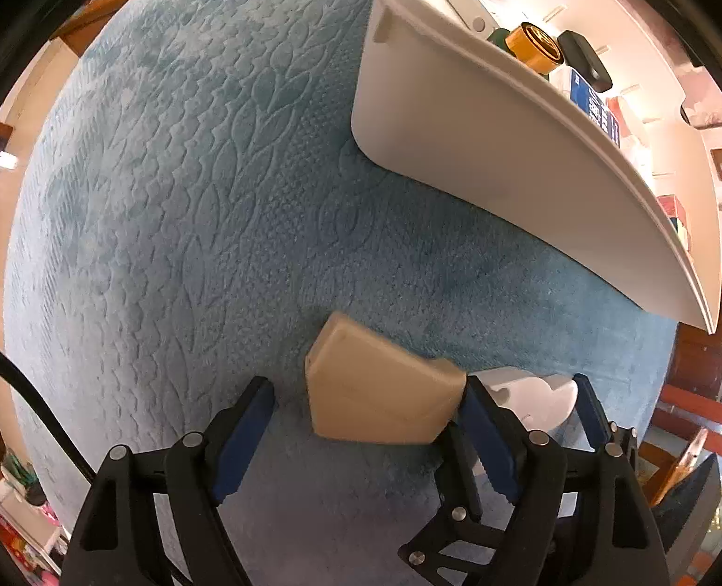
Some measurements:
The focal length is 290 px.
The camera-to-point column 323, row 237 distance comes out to 0.108 meters.
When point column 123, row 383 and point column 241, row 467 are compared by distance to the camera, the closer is point column 241, row 467.
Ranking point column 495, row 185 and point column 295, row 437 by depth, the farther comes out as point column 295, row 437.
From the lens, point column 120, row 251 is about 0.090 meters away.
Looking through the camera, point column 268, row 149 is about 0.100 meters away.
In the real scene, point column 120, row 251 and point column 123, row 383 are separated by 0.060 meters, point to point.
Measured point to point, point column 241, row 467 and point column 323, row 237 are 0.087 meters apart.
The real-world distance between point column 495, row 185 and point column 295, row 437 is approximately 0.127 meters.
